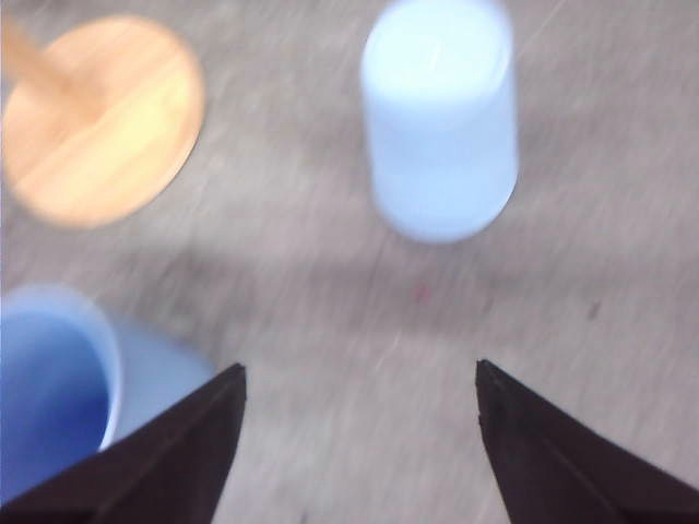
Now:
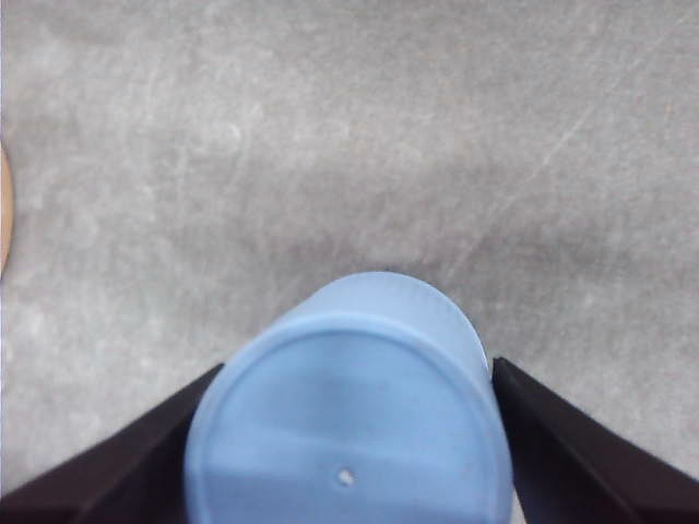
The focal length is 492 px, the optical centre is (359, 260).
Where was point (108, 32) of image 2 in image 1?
out of view
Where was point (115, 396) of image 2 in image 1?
[270, 202]
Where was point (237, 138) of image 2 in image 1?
[341, 44]
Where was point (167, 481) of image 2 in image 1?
on the gripper
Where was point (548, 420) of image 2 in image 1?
on the gripper
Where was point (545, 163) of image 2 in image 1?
[538, 33]
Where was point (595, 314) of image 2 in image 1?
[580, 115]
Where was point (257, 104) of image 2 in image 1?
[352, 24]
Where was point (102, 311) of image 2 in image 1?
[260, 154]
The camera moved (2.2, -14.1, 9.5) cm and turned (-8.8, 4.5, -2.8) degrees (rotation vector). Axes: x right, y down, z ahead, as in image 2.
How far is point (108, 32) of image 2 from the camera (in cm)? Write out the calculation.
Same point in image 1: out of view, so can't triangulate
Estimated depth ≈ 21.5 cm
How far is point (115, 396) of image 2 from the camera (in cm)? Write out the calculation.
Same point in image 1: (270, 202)
Lens distortion: small
Corrected for the turn = (270, 202) rotated by (8.8, -4.5, 2.8) degrees = (231, 116)
Disparity in y = 116 − 396 = -280 px
Pixels from centre = 116 − 260 = -144 px
Depth = (focal length × move down − pixels from centre × move ahead) ÷ disparity = (492 × (-14.1) − (-144) × 9.5) ÷ (-280) = (-6937.2 − (-1368)) ÷ (-280) = -5569.2 ÷ (-280) = 19.9 cm
